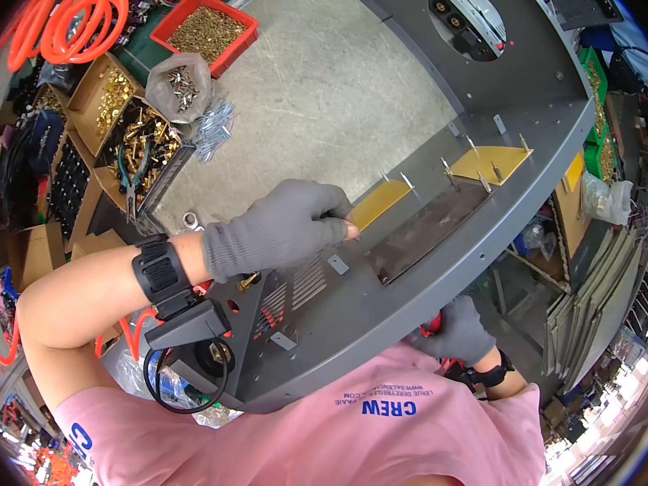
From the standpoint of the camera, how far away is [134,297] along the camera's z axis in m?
0.131

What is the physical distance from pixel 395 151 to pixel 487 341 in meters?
0.359

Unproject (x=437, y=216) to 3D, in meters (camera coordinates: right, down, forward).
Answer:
(0.105, -0.025, 0.213)

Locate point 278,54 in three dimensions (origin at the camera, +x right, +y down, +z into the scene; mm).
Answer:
(-82, -346, 355)

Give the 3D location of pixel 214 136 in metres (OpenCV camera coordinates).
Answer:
(-0.200, -0.194, 0.395)

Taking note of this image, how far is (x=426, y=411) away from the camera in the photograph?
192mm

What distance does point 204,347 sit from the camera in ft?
0.708

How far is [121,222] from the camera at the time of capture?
1.395 feet

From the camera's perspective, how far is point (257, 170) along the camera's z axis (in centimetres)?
42.4

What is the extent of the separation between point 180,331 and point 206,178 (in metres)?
0.344

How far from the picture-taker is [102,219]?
1.360 feet

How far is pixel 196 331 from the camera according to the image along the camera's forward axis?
0.524ft

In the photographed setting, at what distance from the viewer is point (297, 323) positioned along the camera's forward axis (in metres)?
0.250

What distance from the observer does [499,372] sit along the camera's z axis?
250 millimetres
